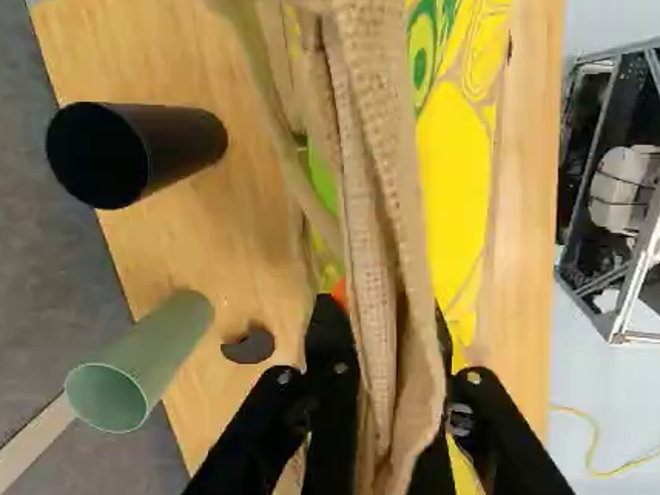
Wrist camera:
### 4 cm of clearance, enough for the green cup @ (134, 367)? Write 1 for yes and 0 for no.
0

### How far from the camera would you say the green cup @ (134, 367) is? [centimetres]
Around 37.8 cm.

